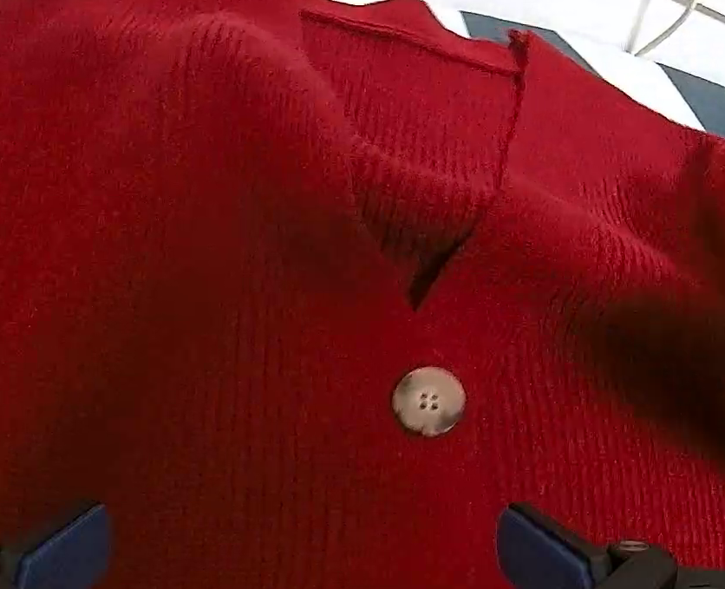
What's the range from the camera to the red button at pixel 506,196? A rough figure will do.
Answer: I'd need a view that shows the red button, and this one doesn't.
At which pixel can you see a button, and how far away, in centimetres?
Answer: 427,402, 21 cm
